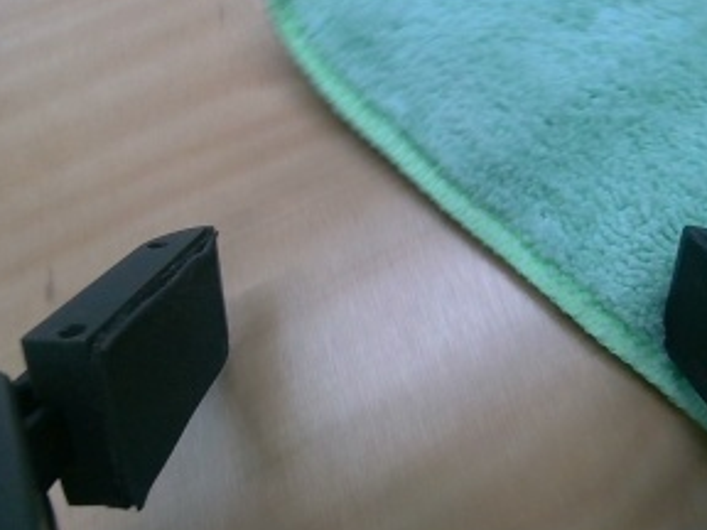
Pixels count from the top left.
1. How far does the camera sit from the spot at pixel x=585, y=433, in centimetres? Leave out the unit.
9.2
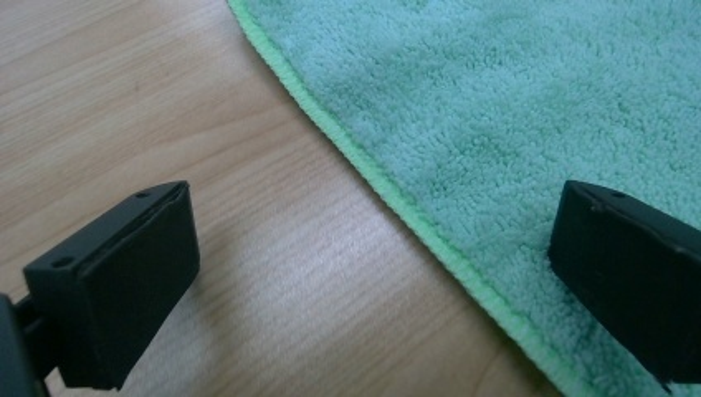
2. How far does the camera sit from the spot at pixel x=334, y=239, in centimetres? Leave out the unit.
10.1
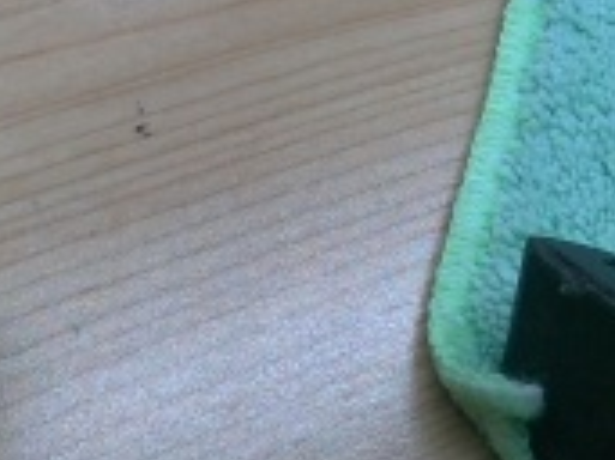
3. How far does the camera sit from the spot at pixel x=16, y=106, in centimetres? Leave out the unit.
11.9
